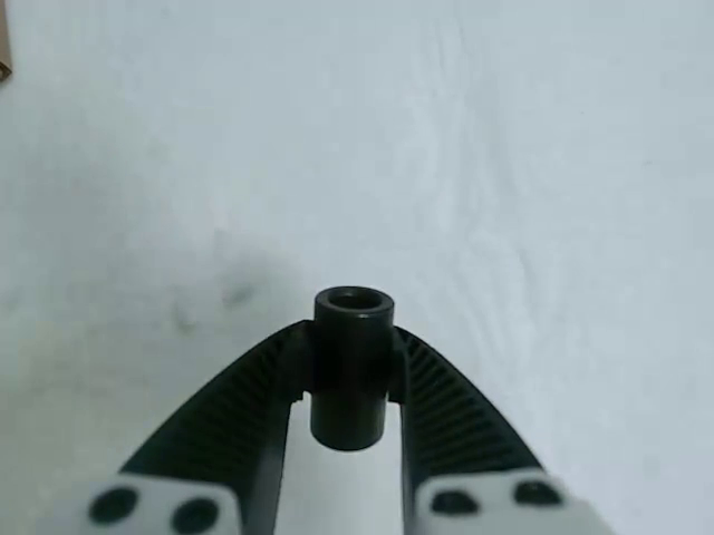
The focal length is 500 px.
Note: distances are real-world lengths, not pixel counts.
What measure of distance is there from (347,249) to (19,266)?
12.0 cm

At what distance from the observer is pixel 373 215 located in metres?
0.18

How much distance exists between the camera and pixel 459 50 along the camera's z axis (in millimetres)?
189

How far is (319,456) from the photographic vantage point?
17.2cm

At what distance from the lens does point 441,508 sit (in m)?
0.07

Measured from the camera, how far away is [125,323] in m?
0.18

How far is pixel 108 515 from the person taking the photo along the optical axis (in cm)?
7.0

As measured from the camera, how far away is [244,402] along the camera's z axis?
0.329ft

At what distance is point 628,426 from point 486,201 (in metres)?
0.09

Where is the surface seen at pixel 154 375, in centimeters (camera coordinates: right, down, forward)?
(-7.4, 3.8, 17.7)

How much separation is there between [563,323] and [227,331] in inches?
4.64

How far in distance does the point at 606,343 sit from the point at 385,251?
0.08 meters

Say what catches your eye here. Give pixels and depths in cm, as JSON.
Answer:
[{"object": "black sleeve", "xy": [354, 361], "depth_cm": 12.5}]

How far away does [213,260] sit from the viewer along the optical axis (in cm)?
18.3

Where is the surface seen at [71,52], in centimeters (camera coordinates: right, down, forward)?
(-11.6, -8.4, 19.7)
